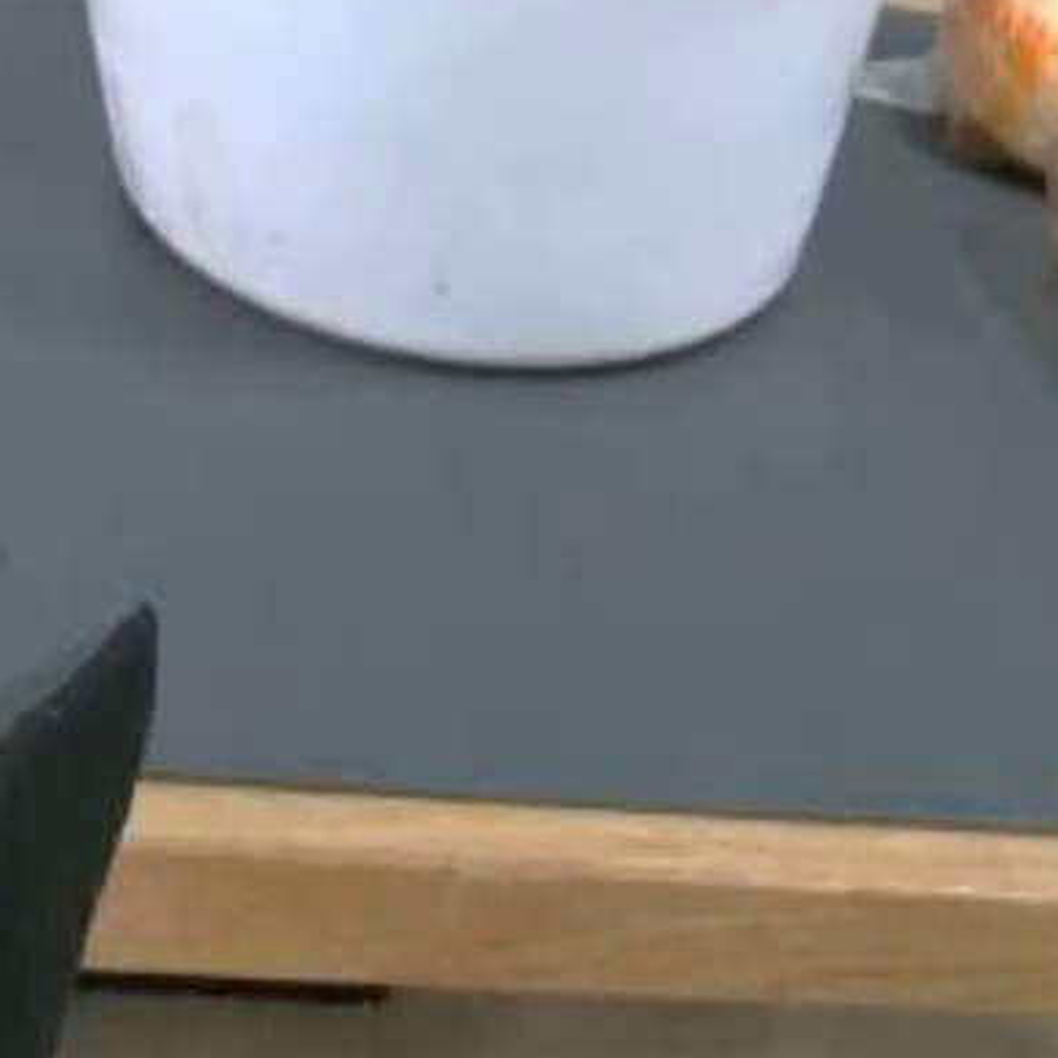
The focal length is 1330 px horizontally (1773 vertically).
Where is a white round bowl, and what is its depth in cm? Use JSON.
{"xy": [479, 34], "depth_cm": 27.2}
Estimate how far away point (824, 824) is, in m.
0.241
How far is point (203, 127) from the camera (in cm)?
29.8
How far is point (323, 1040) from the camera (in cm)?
122.3
